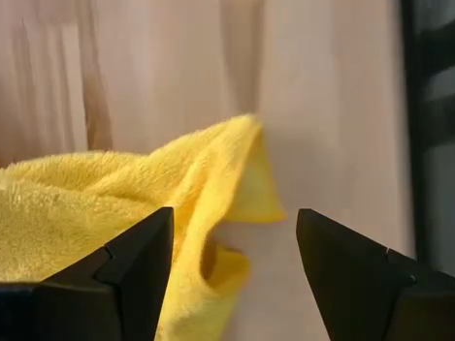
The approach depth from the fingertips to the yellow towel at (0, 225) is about 0.050 meters.
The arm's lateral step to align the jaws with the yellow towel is 0.125 meters left.
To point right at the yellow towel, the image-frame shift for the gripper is down.
